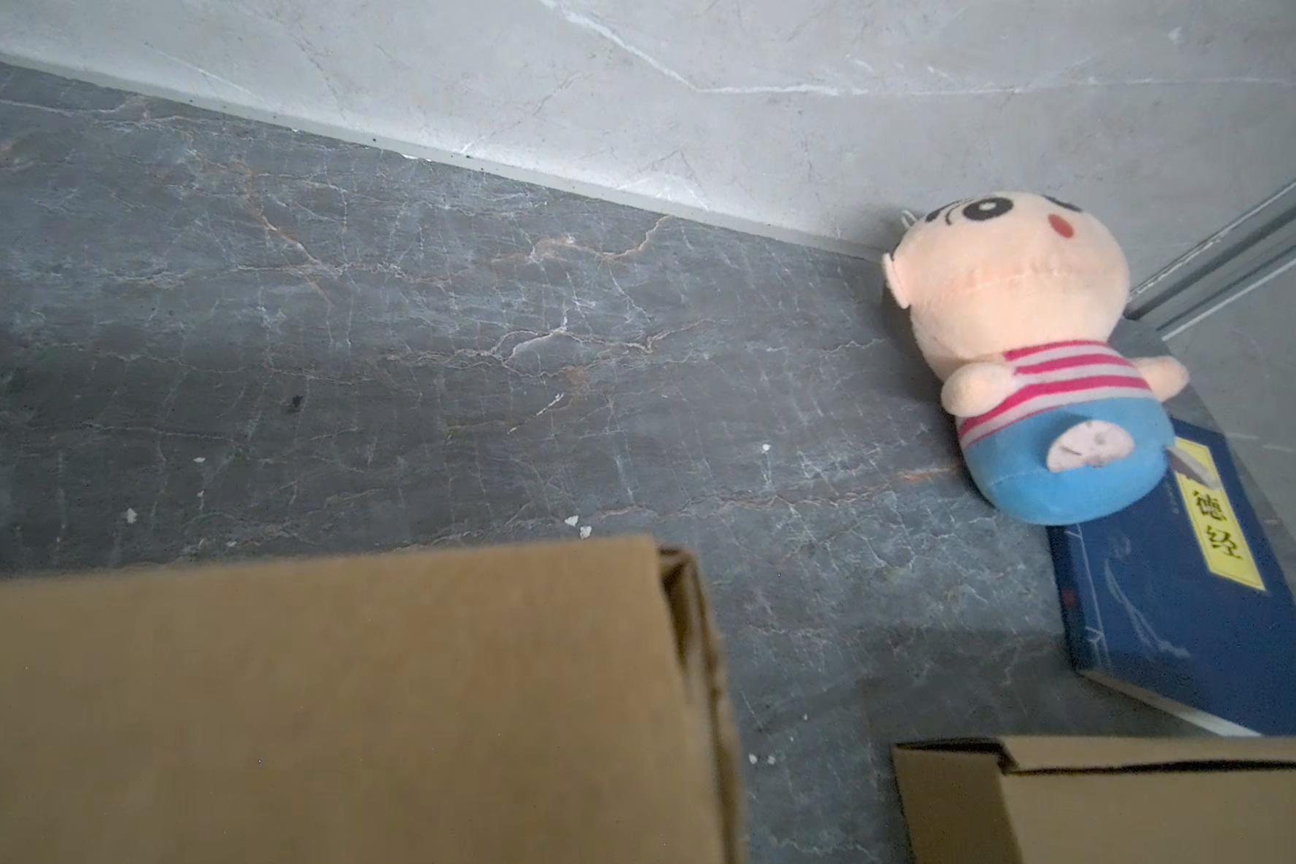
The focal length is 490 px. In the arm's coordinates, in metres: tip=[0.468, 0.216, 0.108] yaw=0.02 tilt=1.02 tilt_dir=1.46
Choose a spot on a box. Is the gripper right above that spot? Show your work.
Box: at (1013, 806)
Spot straight below the gripper: (547, 733)
Gap right in the image ~ 0.142 m
Gap up in the image ~ -0.020 m
Image right, in the arm's axes = (cos(yaw), sin(yaw)) = (cos(0.02), sin(0.02)) = (1.000, 0.020)
Image up, in the arm's axes = (-sin(yaw), cos(yaw)) = (-0.020, 1.000)
Move = gap right * image right + gap up * image up = 0.142 * (1.000, 0.020) + (-0.020) * (-0.020, 1.000) = (0.142, -0.017) m
New position = tip + move = (0.468, 0.216) + (0.142, -0.017) = (0.610, 0.199) m
Length of the move = sqrt(0.142**2 + (-0.017)**2) = 0.143 m
Lined up (within 0.02 m)? 0.143 >= 0.02, so no
